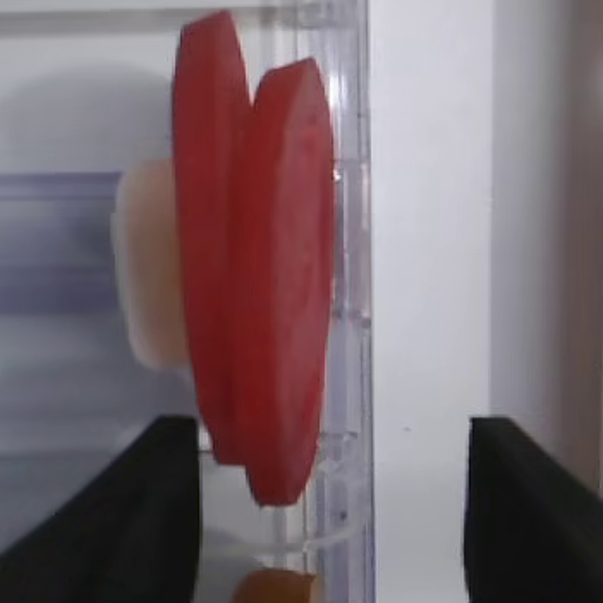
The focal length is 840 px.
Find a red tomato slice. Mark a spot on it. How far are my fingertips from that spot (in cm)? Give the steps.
Where the fingertips would meet: pixel (338, 477), depth ≈ 12.1 cm
Red tomato slice: pixel (282, 210), depth ≈ 13.1 cm
Forward = object depth − fingertip depth = 13.1 − 12.1 = 1.0 cm
Right of the fingertips ≈ -0.9 cm
Down from the fingertips ≈ -3.9 cm
Total distance = √(forward² + right² + down²) = √(1.0² + (-0.9)² + (-3.9)²) = 4.1 cm
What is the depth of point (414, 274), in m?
0.210
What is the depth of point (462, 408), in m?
0.215
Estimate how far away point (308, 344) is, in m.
0.149
